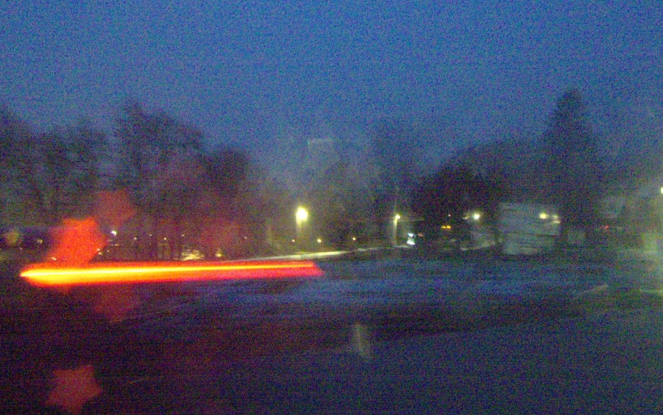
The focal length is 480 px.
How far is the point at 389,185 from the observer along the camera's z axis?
45334 millimetres

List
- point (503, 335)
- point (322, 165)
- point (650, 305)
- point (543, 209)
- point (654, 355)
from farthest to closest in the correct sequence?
point (322, 165) > point (543, 209) > point (650, 305) > point (503, 335) > point (654, 355)

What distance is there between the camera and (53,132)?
5110 centimetres

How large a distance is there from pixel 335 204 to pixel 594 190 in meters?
41.2

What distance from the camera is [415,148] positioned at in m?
45.3

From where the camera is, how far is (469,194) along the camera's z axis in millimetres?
44102

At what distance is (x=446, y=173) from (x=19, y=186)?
51.3 meters

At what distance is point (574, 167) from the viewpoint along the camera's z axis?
6393 centimetres

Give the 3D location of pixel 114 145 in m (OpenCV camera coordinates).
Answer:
(-25.75, -7.04, 55.40)

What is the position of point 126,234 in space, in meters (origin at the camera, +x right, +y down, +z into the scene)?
(-1.17, 0.15, 2.64)

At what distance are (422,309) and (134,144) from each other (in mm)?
56539

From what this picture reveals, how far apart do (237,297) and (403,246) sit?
44.1 meters

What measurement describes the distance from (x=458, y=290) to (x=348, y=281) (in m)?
7.19

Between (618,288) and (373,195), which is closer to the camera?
(618,288)

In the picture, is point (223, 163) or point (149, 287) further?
point (223, 163)

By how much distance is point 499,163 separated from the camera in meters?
50.4

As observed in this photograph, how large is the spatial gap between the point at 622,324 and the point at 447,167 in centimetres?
4161

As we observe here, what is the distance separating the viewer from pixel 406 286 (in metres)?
11.6

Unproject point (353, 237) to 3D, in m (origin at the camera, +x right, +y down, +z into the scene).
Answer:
(1.95, 2.64, 43.78)

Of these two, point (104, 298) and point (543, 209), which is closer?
point (104, 298)

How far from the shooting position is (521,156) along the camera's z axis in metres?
52.4

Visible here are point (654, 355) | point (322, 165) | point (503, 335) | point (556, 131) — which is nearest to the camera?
point (654, 355)

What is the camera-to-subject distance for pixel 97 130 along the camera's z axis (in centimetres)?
5178
